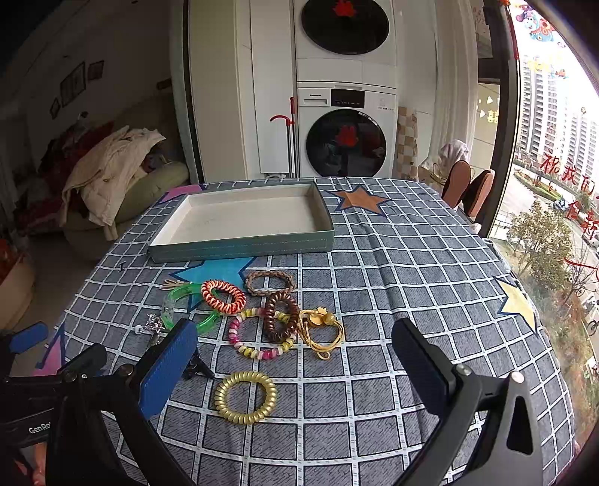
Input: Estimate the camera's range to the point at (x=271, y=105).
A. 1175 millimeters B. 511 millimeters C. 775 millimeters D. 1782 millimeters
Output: A
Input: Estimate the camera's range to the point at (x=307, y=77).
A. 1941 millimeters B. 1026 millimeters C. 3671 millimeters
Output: B
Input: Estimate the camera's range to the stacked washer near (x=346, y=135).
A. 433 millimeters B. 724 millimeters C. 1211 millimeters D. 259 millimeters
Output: C
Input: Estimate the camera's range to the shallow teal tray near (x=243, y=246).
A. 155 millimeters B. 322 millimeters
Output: B
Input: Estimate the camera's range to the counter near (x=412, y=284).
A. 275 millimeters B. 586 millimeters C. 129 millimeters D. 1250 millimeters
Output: A
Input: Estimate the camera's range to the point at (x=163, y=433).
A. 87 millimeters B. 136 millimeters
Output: B
